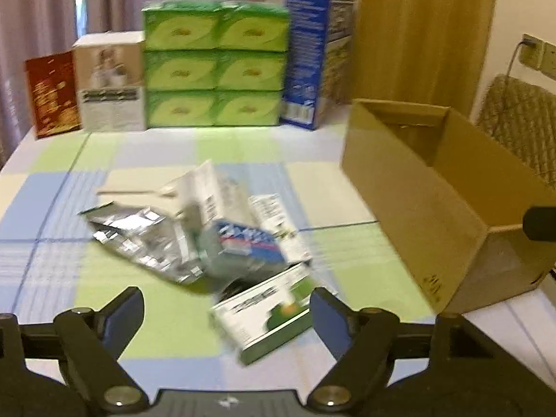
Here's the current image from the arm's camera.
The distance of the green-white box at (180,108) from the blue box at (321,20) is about 31.9 cm.
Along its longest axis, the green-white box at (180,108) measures 13.3 cm.
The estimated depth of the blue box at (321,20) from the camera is 58.3 cm.
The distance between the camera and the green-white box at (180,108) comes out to 67.1 cm.
